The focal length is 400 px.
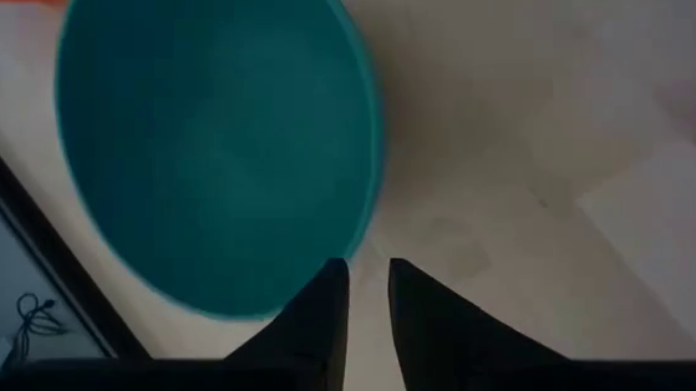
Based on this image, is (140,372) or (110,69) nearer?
(140,372)

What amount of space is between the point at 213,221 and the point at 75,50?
9.5 centimetres

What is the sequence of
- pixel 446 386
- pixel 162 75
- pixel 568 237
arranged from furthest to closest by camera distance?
1. pixel 162 75
2. pixel 568 237
3. pixel 446 386

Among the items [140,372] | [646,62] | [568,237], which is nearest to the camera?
[140,372]

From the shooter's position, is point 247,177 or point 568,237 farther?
point 247,177

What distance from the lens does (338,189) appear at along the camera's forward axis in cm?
18.8

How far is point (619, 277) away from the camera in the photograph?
0.566 ft

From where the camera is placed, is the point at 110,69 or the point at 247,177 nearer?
the point at 110,69

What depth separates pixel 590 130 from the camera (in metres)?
0.164

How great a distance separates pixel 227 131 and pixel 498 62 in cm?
13.6

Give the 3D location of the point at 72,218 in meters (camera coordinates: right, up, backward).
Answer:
(-0.214, -0.018, -0.305)

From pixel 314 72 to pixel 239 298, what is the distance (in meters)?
0.108

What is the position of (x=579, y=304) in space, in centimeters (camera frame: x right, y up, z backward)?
(10.4, -4.9, -18.1)

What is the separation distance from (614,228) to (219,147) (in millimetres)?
189

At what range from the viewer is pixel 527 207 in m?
0.180

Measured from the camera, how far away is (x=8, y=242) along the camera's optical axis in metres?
0.311

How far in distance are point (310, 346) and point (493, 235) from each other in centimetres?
14.7

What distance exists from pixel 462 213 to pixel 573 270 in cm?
5.3

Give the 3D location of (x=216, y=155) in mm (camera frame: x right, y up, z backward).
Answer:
(-71, 22, -214)

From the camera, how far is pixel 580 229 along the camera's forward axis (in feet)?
0.571

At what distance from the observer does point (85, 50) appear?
0.170m

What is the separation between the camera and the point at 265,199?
210mm

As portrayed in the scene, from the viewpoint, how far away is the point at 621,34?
0.154 m
